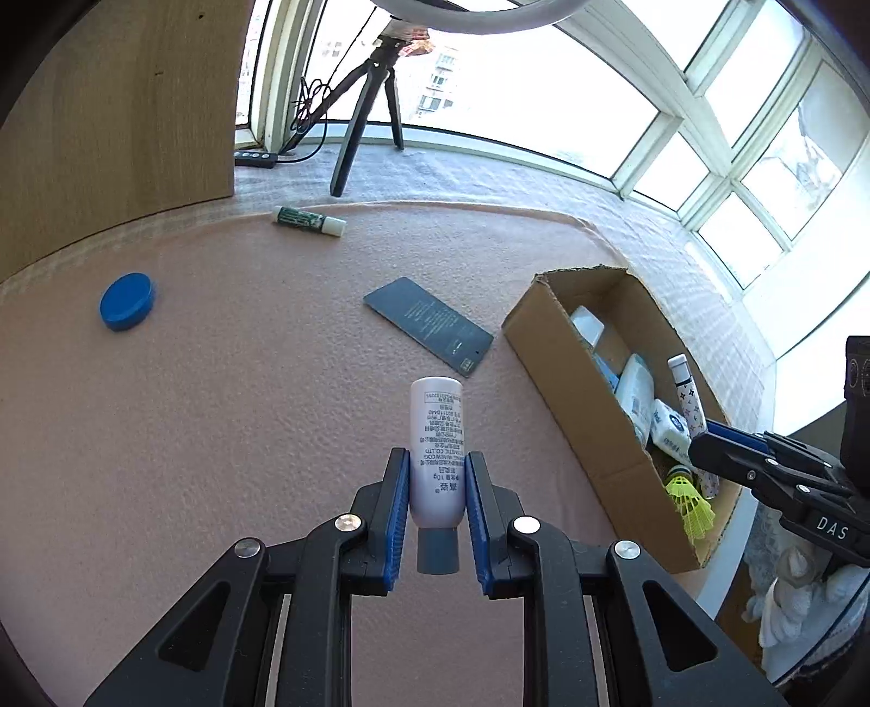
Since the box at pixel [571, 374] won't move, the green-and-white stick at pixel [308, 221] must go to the right in the image to meet it.
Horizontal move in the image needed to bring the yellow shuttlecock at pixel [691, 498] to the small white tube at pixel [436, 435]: left.
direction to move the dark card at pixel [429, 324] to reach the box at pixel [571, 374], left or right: right
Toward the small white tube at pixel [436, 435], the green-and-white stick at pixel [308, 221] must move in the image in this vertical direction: down.
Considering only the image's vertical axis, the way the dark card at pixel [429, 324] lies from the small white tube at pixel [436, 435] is up.
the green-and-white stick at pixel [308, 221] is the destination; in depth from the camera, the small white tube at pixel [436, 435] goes farther
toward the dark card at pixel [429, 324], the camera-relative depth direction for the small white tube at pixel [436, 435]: farther
